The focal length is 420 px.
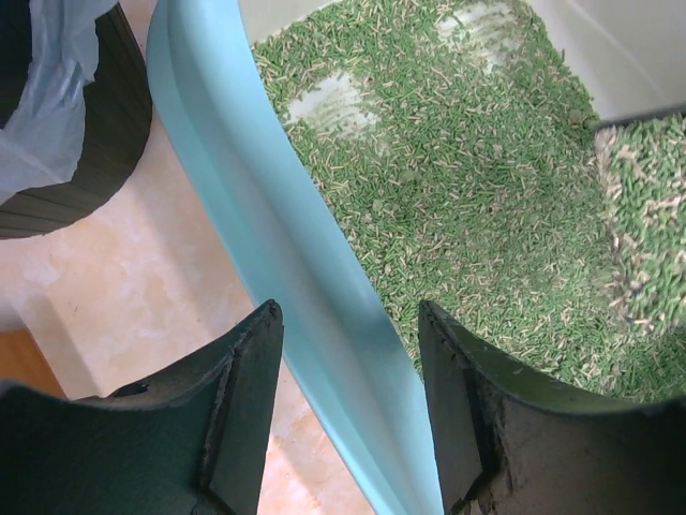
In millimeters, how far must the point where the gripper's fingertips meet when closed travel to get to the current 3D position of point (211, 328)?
167

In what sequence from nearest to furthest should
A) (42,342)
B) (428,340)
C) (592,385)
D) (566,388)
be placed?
(566,388)
(428,340)
(42,342)
(592,385)

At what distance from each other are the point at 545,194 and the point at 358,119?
5.80 inches

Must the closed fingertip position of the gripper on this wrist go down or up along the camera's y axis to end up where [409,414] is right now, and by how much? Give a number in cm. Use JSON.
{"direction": "down", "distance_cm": 3.3}

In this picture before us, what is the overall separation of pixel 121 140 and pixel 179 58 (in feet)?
0.403

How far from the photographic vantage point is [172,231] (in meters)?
0.283

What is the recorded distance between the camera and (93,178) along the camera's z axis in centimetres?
23.8

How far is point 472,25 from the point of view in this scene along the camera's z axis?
32.3cm

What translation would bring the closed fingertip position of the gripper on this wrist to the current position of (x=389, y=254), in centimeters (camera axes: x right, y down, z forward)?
(2.7, -2.1, 13.7)

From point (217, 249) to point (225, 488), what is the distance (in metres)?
0.220

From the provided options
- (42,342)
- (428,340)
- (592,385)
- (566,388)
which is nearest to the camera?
(566,388)

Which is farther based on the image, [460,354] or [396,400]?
[396,400]

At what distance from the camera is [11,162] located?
0.313 ft

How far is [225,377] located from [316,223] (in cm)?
6.2

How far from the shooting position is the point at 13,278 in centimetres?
26.6

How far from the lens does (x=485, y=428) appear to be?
7.6cm

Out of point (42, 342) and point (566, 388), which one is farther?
point (42, 342)

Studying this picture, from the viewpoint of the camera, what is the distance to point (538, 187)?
30.6 centimetres

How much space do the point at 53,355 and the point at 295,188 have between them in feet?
0.773

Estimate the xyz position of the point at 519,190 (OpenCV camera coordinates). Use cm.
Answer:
(12.3, -4.9, 30.1)

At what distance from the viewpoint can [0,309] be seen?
264mm

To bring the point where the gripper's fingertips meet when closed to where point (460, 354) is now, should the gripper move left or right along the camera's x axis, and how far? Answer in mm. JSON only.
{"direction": "right", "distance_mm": 25}

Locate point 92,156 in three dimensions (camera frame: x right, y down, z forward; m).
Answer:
(-0.135, -0.054, 0.219)

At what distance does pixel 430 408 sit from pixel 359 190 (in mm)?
192

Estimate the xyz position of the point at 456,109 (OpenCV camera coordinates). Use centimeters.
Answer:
(8.0, -11.1, 31.2)

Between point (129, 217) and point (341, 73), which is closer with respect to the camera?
point (129, 217)

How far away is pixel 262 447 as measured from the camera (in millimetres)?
116
